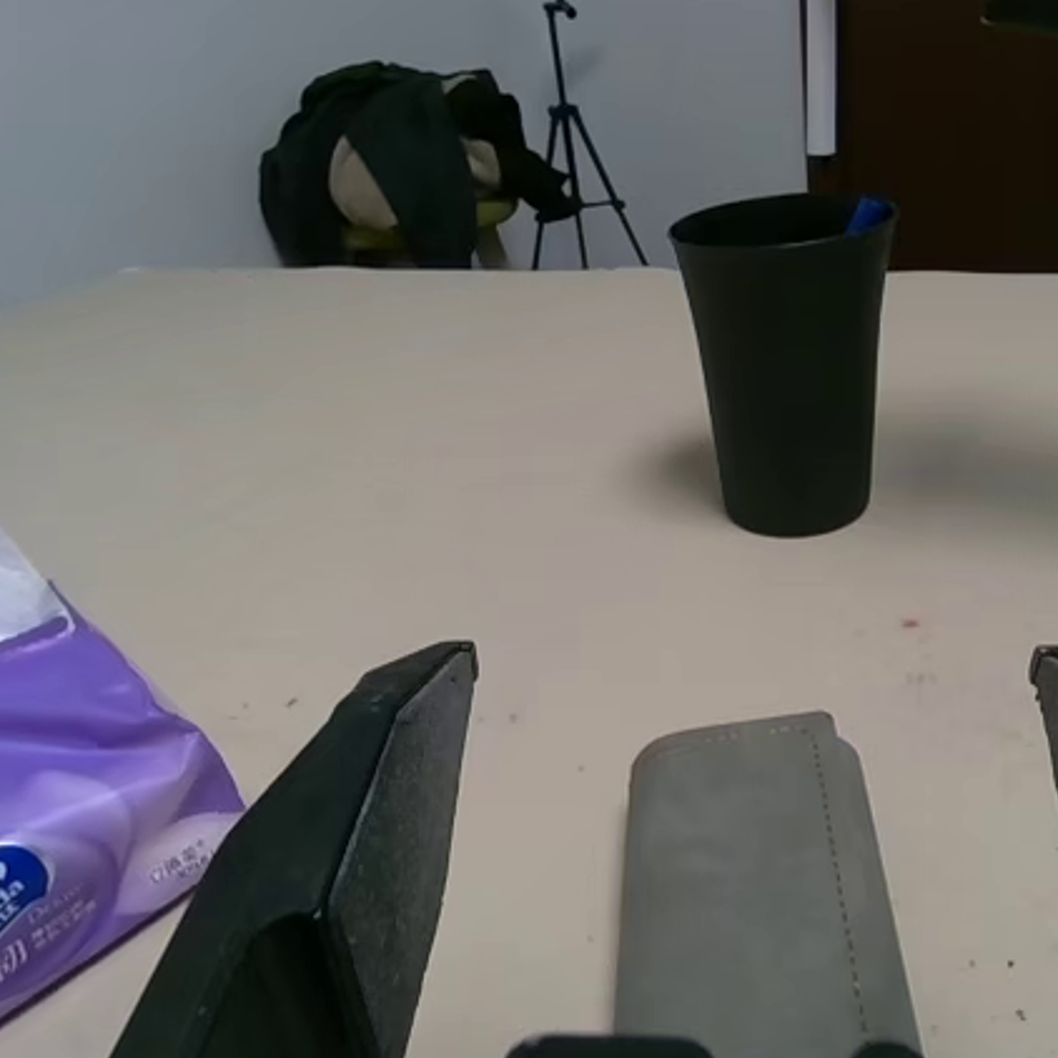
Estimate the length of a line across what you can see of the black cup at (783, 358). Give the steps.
Physical span ≈ 13.5 cm
Edges: (783, 196), (783, 537)
Span in pixels = 537 − 196 = 341 px
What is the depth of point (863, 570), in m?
0.359
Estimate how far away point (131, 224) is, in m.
1.459
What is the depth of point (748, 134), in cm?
216.2
